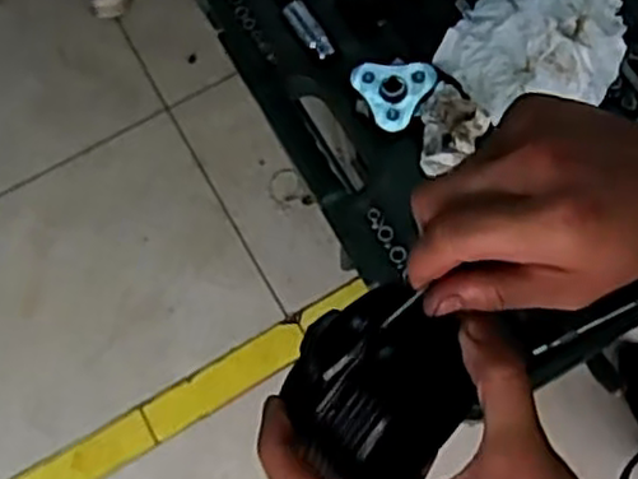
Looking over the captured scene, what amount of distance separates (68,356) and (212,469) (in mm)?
328

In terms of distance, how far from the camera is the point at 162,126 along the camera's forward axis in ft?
5.880

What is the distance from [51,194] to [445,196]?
150.9cm

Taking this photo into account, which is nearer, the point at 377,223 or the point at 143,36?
the point at 377,223

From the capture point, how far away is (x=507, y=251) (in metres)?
0.340

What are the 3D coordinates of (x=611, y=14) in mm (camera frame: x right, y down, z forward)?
(246, -188, 695)

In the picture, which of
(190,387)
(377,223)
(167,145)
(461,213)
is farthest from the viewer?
(167,145)

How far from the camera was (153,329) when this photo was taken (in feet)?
5.341

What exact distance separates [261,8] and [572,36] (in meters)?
0.280

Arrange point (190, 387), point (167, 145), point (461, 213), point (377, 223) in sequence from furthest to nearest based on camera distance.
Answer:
point (167, 145) → point (190, 387) → point (377, 223) → point (461, 213)

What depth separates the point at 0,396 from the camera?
1.597 m

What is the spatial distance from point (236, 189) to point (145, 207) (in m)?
0.174

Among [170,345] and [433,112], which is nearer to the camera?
[433,112]

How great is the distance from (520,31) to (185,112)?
3.856 ft

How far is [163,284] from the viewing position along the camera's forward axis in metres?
1.647

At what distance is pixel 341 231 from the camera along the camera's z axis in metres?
0.691

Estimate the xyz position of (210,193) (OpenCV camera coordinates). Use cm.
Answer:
(-19.8, -9.1, 166.8)

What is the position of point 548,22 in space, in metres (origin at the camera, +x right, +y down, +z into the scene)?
(0.196, -0.185, 0.713)

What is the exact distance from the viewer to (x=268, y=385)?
155.3 cm

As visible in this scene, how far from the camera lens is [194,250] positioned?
5.395 feet

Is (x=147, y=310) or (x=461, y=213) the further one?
(x=147, y=310)

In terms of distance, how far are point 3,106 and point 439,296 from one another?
1.581 meters

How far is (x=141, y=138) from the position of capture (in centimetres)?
178.5
